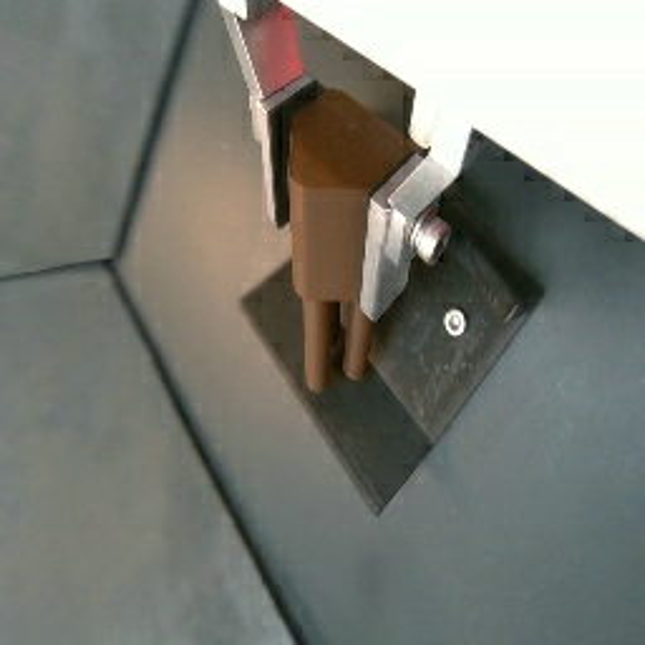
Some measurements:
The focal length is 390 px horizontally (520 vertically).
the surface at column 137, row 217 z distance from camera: 36 centimeters
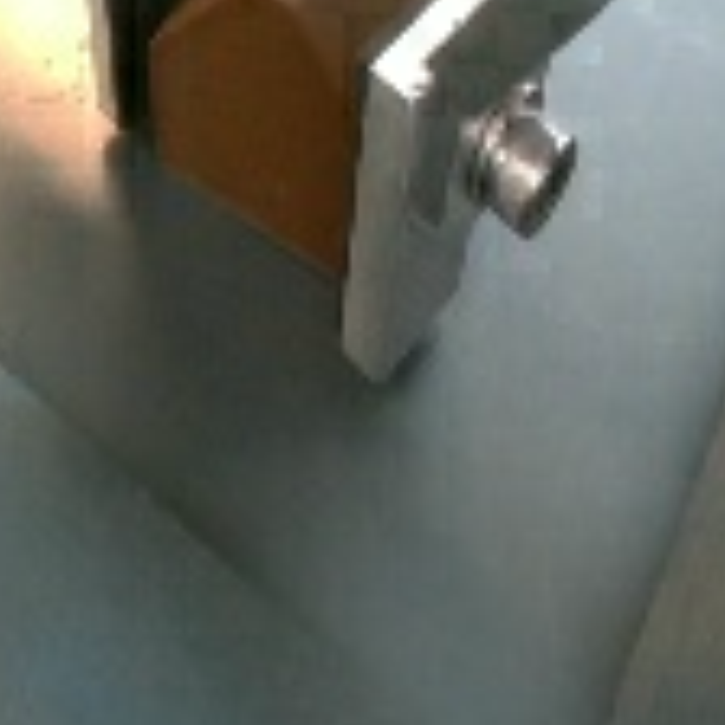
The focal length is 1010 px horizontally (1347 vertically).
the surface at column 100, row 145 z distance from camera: 16 centimeters
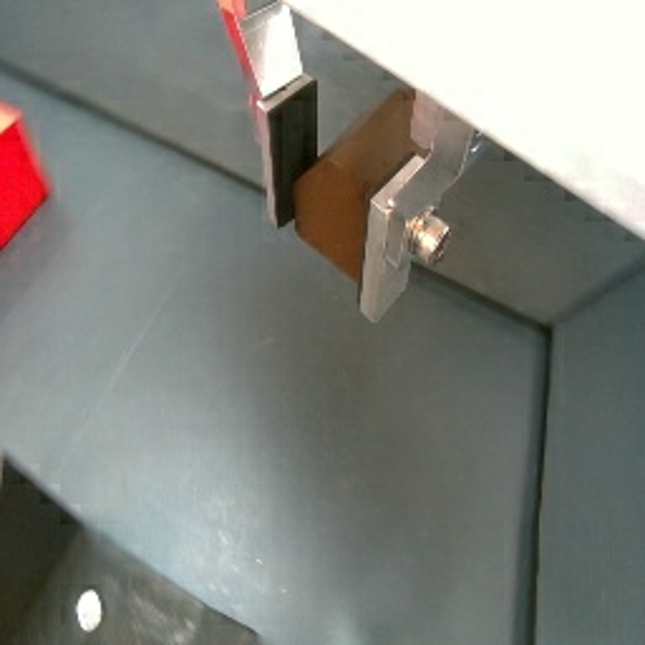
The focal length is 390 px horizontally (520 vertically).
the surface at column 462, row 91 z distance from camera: 7 centimeters
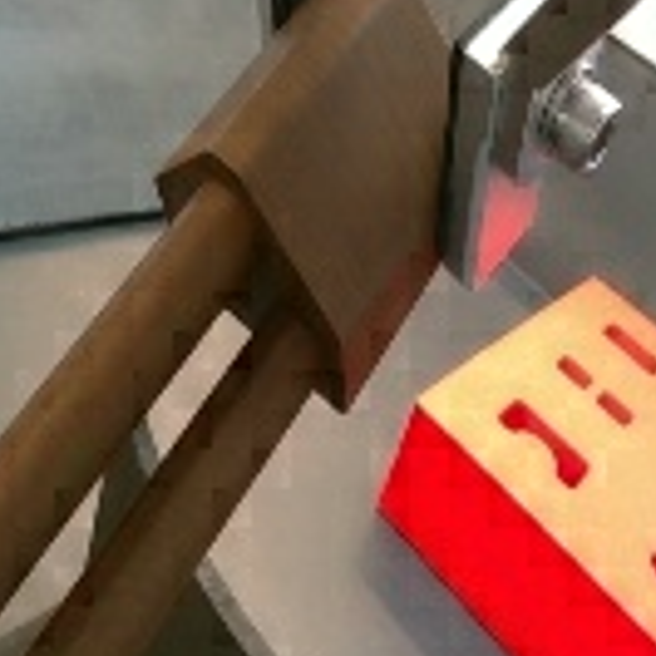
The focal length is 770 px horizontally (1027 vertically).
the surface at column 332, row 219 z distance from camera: 11 centimeters
